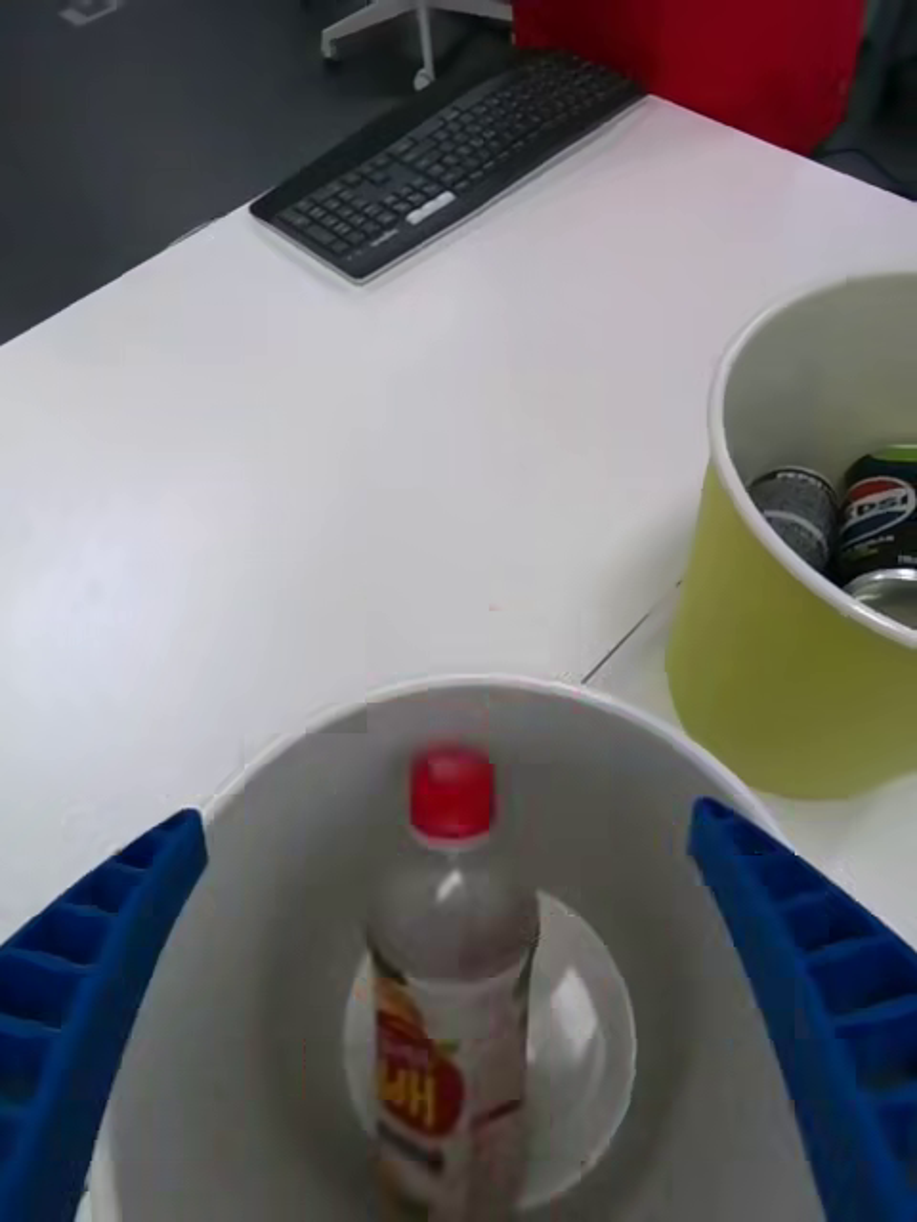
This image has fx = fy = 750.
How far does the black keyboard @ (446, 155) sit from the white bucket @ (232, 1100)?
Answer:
836 mm
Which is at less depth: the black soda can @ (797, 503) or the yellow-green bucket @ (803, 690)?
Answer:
The yellow-green bucket
